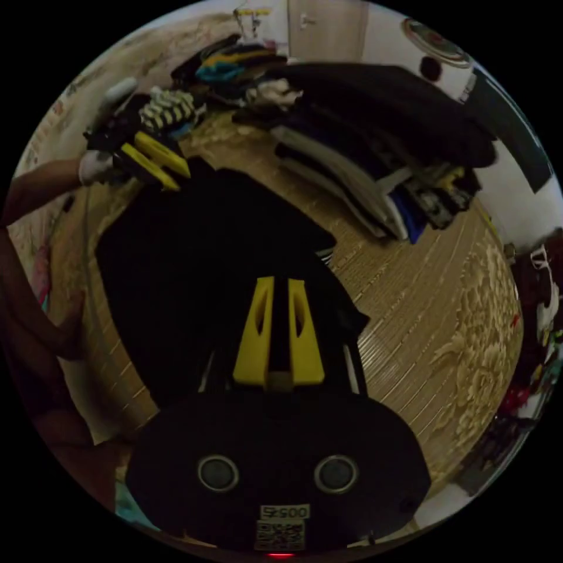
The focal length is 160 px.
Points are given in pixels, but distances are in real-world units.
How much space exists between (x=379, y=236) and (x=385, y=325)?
0.396 feet

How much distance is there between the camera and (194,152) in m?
0.266

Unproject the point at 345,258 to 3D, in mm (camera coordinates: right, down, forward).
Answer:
(86, -35, 203)

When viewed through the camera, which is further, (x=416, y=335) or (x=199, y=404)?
(x=416, y=335)

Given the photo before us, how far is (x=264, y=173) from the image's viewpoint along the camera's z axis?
9.25 inches

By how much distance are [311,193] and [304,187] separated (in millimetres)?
14

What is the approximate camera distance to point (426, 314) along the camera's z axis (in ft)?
0.589

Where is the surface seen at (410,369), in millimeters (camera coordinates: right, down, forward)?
(187, 118, 172)

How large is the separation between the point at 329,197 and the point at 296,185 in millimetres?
54

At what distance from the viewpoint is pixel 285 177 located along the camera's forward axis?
0.753ft

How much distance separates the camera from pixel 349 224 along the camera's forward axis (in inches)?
8.22

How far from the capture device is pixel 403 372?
0.173 meters

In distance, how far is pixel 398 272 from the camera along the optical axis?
19.2cm

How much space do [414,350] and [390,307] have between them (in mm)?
79

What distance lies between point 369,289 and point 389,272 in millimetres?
41

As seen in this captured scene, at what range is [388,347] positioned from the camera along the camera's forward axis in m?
0.182

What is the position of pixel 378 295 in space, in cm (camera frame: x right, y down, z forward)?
(12.9, 1.3, 19.2)

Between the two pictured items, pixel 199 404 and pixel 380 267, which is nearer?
pixel 199 404

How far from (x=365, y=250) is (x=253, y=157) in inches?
9.84

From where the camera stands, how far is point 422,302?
182mm
